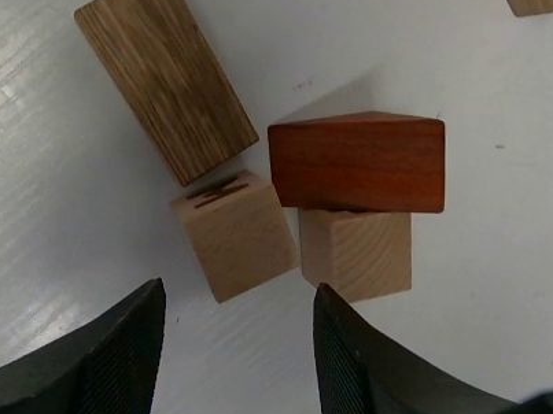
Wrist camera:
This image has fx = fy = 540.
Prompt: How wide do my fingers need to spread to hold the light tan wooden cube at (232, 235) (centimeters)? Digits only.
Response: 3.0

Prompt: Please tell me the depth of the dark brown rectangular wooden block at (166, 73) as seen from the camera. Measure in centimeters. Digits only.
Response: 16.0

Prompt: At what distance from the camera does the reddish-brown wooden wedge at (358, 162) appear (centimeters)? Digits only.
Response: 17.6

